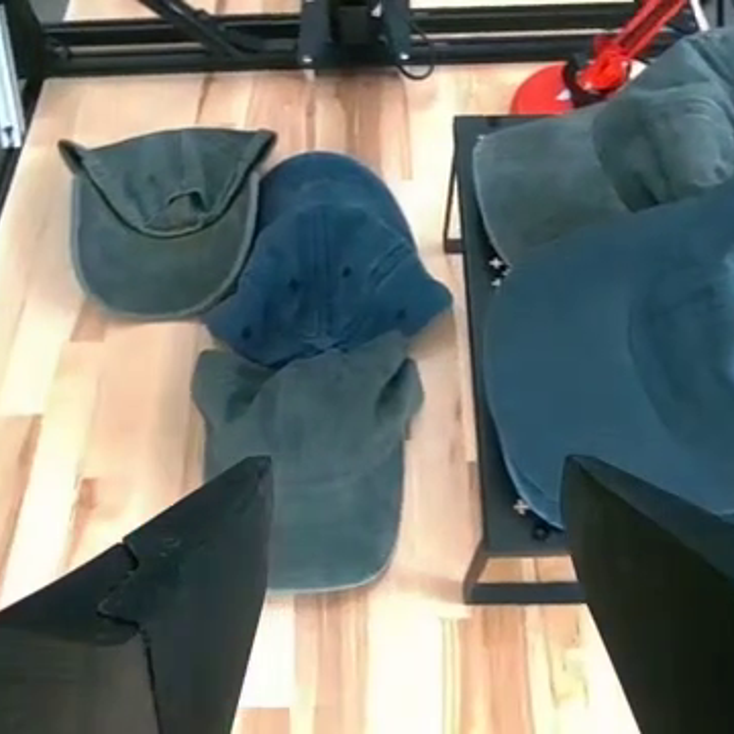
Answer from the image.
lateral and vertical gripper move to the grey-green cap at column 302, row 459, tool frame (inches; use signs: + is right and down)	[-2.2, 6.7]
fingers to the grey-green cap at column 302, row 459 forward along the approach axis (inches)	12.6
